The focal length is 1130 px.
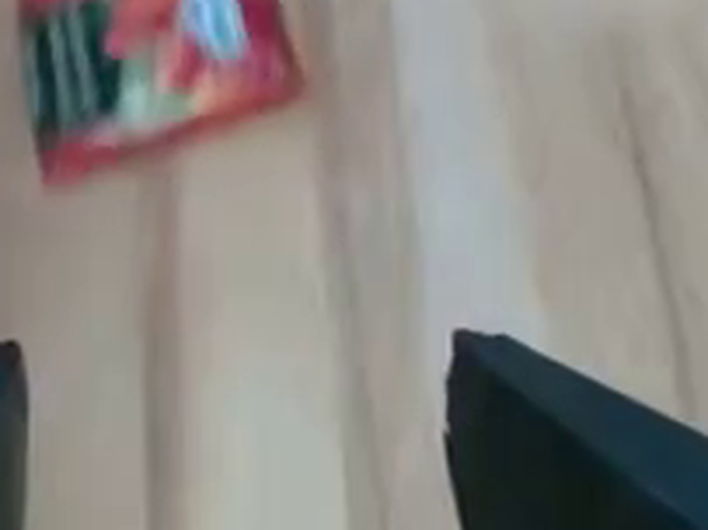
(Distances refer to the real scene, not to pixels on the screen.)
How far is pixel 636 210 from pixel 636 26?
45mm

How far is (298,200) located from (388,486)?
71mm

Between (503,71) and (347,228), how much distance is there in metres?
0.05

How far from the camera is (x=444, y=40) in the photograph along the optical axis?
28.2 centimetres

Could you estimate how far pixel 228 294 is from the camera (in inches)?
10.88

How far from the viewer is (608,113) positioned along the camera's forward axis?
26.6cm

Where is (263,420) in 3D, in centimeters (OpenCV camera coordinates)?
(-2.2, 3.5, 26.5)

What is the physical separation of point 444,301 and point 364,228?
0.085 ft

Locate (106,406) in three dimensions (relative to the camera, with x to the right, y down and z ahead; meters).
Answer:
(-0.061, 0.035, 0.275)

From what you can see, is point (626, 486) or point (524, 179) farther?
point (524, 179)

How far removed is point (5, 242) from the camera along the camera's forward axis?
0.30 metres

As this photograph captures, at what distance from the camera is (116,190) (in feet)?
0.96

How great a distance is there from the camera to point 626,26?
0.27 meters

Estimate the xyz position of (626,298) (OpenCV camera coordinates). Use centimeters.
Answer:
(5.5, 0.6, 25.4)

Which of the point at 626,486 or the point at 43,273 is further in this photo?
the point at 43,273

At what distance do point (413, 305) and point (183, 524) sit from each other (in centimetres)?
7.3

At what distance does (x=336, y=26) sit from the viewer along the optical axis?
0.953ft

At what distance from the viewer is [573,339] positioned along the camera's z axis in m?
0.25

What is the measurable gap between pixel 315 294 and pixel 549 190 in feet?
0.19

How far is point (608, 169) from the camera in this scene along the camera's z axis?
263 millimetres
